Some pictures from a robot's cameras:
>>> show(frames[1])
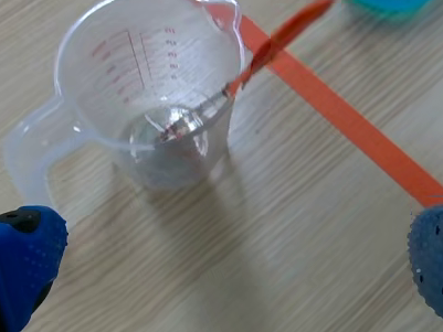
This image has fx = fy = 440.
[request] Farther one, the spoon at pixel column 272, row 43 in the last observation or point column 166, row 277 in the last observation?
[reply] the spoon at pixel column 272, row 43 in the last observation
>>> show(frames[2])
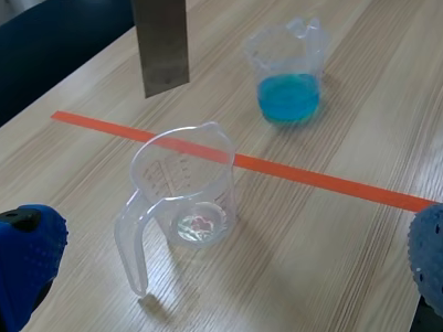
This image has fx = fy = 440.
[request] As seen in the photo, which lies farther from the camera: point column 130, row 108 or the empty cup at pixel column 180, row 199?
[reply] point column 130, row 108
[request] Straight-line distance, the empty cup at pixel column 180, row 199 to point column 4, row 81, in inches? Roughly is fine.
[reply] 21 in
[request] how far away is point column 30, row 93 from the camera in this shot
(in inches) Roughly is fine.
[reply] 30 in
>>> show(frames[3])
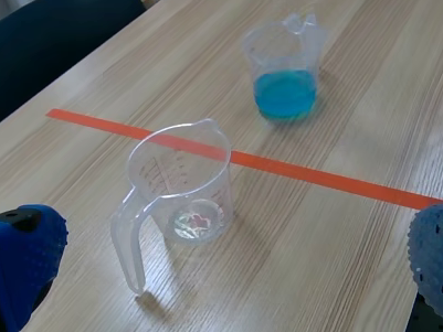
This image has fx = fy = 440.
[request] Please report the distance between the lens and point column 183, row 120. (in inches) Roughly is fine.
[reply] 23 in
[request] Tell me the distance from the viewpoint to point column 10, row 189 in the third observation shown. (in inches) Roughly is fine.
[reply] 21 in
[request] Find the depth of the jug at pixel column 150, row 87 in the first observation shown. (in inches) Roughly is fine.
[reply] 12 in
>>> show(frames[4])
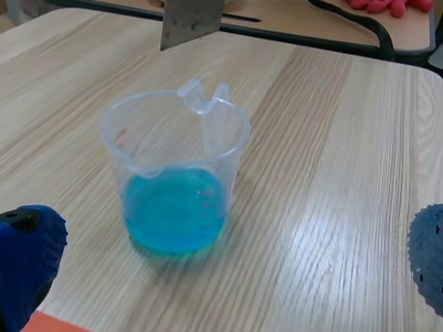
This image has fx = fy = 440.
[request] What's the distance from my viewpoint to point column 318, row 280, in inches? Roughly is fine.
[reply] 11 in
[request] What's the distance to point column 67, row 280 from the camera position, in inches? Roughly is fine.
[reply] 11 in
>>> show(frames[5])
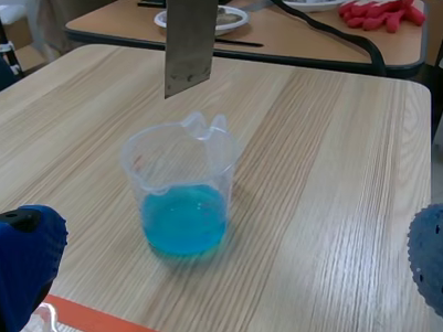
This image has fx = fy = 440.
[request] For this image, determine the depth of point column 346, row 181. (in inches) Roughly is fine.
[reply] 18 in
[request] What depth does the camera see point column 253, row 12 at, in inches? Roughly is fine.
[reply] 37 in
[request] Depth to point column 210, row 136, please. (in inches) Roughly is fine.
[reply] 15 in
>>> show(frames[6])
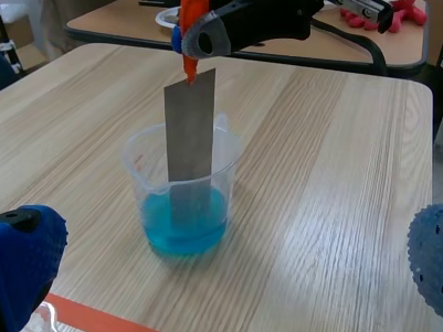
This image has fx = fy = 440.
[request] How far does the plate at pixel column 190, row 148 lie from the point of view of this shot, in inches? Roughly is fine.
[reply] 12 in
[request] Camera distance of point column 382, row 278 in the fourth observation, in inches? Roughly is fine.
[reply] 12 in
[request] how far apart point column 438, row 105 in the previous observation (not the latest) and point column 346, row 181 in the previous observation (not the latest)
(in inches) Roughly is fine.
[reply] 65 in
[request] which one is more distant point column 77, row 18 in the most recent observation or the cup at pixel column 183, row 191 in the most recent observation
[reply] point column 77, row 18 in the most recent observation
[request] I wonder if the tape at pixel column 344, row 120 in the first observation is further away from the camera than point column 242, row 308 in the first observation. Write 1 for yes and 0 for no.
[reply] 1
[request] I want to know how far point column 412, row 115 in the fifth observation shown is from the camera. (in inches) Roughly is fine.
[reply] 23 in
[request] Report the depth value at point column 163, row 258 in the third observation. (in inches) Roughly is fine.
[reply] 16 in
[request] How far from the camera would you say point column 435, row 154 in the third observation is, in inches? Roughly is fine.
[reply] 18 in
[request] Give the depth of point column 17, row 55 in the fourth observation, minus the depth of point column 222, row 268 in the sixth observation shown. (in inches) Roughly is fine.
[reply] 8 in
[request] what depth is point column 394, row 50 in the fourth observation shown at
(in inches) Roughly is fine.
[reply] 25 in
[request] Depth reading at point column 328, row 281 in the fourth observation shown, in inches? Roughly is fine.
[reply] 11 in
